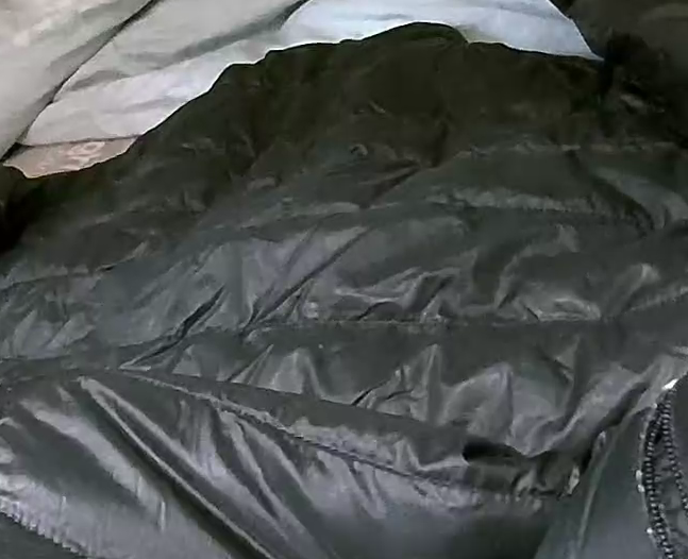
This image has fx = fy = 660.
Prompt: the depth at the surface at (71, 543)? Round it. Tell me briefly.
Response: 0.16m or so.

Prompt: Could you tell me how far apart the surface at (313, 288) and the surface at (143, 106) really are? Round it. Tell me briefly.
Response: About 0.38m.

Prompt: Which one is closer to the lens, the surface at (335, 270) or the surface at (70, 189), in this image? Tell me briefly.
Response: Should be the surface at (335, 270).

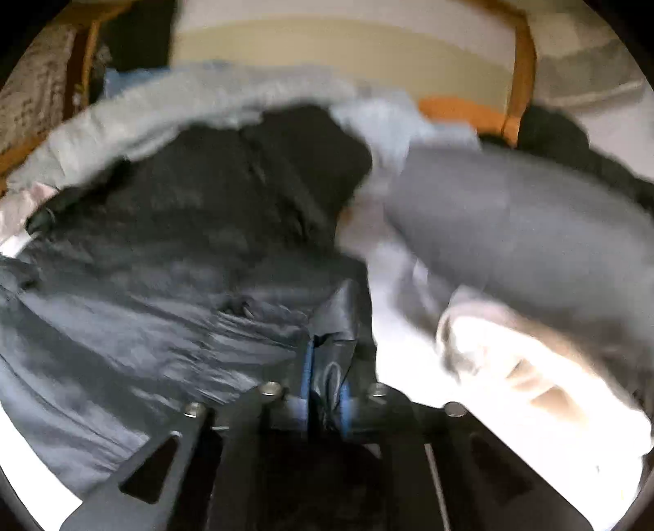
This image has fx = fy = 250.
Prompt: the depth at the surface at (430, 104)? Round it. Tell me briefly.
Response: 0.67m or so.

Prompt: Could you tell me how far apart the surface at (298, 418) and the surface at (430, 104) really are? Round it. Tell me briefly.
Response: About 0.94m.

Prompt: Which one is closer to the lens, the surface at (430, 90) or the surface at (354, 445), in this image? Tell me briefly.
Response: Should be the surface at (354, 445).

